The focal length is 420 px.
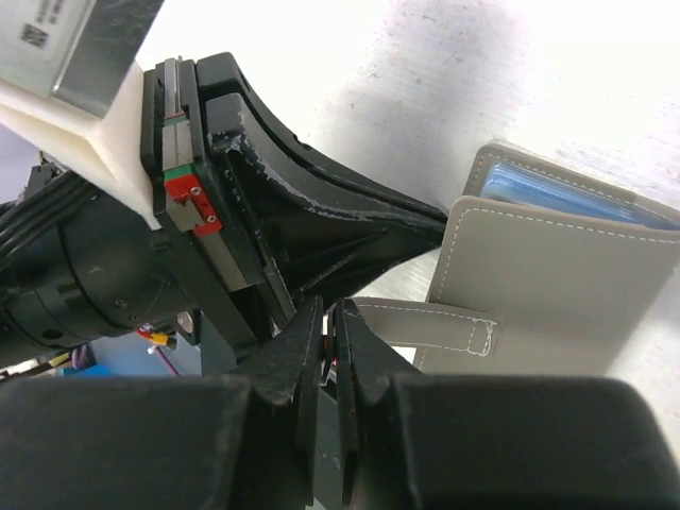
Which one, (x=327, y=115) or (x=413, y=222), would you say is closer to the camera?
(x=413, y=222)

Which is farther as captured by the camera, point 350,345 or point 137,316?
point 137,316

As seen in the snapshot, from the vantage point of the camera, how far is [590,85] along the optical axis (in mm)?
144

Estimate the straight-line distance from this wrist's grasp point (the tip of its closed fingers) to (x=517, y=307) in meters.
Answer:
0.069

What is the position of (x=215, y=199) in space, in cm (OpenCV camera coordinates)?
(-3.2, -1.4, 10.8)

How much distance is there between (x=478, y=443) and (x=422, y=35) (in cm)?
18.4

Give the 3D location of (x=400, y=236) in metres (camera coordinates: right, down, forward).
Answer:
(0.027, -0.007, 0.181)

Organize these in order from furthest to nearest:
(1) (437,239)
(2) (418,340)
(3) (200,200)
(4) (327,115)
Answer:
(4) (327,115) → (1) (437,239) → (2) (418,340) → (3) (200,200)

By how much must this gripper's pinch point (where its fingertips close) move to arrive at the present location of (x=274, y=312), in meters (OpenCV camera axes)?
(-0.022, 0.005, 0.017)

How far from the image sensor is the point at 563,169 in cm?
15.7

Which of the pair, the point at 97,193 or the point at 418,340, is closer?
the point at 97,193

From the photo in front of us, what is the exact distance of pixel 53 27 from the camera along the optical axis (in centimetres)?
7.6

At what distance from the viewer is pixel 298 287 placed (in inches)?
6.59

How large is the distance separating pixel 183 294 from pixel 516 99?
0.472ft

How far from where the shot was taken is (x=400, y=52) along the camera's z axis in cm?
18.7

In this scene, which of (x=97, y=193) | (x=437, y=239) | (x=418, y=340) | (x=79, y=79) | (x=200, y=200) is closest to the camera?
(x=79, y=79)

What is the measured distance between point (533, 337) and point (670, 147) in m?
0.078

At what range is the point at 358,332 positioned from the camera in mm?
106

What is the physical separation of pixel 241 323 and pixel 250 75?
174 mm

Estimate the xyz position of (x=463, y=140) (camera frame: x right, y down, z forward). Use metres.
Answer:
(0.055, -0.049, 0.181)

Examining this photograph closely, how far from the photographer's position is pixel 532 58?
0.502 ft

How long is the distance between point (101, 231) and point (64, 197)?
1.6cm

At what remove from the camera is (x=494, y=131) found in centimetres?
17.1

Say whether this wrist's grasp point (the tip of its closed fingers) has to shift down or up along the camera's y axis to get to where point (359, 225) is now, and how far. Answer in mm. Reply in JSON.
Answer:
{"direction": "up", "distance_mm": 30}

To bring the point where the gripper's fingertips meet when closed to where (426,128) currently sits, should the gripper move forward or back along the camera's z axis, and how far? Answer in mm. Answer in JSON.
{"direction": "forward", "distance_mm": 41}

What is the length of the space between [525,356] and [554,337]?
13 mm

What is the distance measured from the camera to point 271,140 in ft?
0.444
